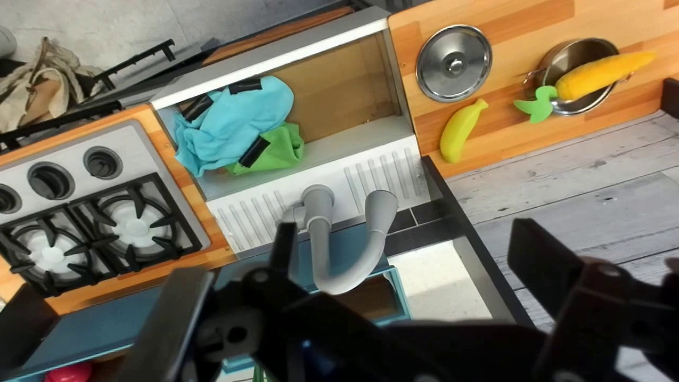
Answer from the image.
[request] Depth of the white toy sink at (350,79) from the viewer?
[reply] 59.8 cm
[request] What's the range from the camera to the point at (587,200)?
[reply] 45.8 cm
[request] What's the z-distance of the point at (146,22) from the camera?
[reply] 97.7 cm
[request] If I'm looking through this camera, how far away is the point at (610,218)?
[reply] 42.7 cm
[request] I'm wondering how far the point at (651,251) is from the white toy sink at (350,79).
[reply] 42.7 cm
